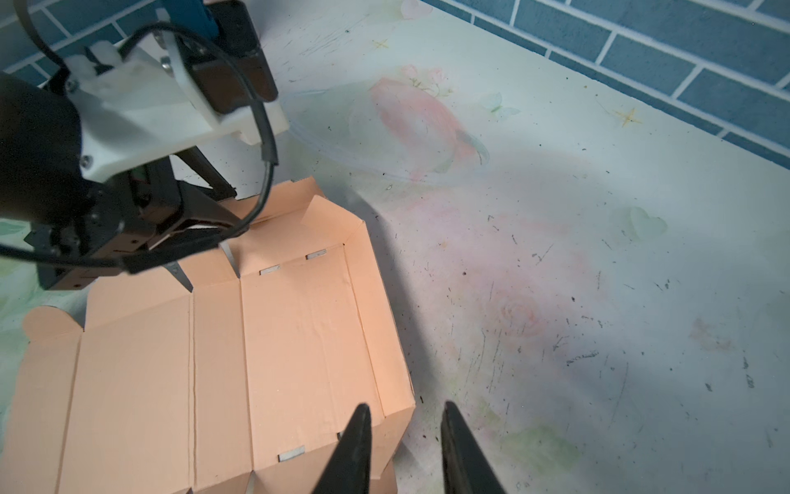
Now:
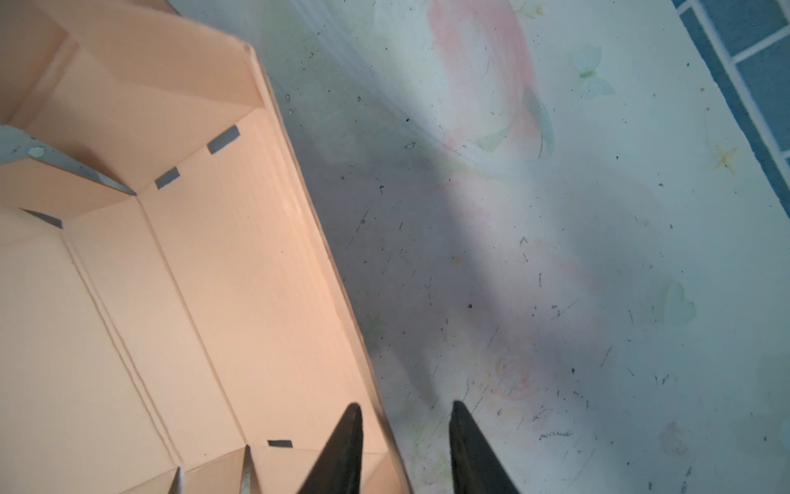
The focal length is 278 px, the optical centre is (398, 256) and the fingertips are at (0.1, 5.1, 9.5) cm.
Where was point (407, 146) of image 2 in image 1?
[388, 188]
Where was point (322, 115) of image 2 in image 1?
[330, 189]
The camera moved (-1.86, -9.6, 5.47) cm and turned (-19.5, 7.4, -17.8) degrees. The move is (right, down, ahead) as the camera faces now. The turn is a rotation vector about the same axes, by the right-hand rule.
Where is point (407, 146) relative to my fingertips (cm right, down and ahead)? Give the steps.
In image 1: (388, 188)
Lens distortion: small
Without the rotation = (388, 188) rotated by (19.5, -7.4, 17.8) degrees = (389, 68)
Shift in y = 68 - 146 = -78 px
Pixels from centre = 68 - 256 = -188 px
Depth = (focal length × move down - pixels from centre × move ahead) / shift = (278 × (-9.6) - (-188) × 5.47) / (-78) = (-2668.8 - (-1028.36)) / (-78) = -1640.44 / (-78) = 21.0 cm
Right of the camera ≈ 0.7 cm
Down from the camera ≈ -7.7 cm
Offset = (right, down, depth) - fingertips = (0.7, -7.7, 21.0) - (0.1, 5.1, 9.5) = (0.6, -12.8, 11.5) cm
Would closing now pinch that exact spot? no
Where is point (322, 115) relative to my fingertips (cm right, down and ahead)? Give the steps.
In image 1: (330, 189)
Lens distortion: small
Without the rotation = (330, 189) rotated by (19.5, -7.4, 17.8) degrees = (321, 42)
Shift in y = 42 - 115 = -73 px
Pixels from centre = 42 - 256 = -214 px
Depth = (focal length × move down - pixels from centre × move ahead) / shift = (278 × (-9.6) - (-214) × 5.47) / (-73) = (-2668.8 - (-1170.58)) / (-73) = -1498.22 / (-73) = 20.5 cm
Right of the camera ≈ -5.6 cm
Down from the camera ≈ -9.7 cm
Offset = (right, down, depth) - fingertips = (-5.6, -9.7, 20.5) - (0.1, 5.1, 9.5) = (-5.7, -14.8, 11.0) cm
Would closing now pinch that exact spot? no
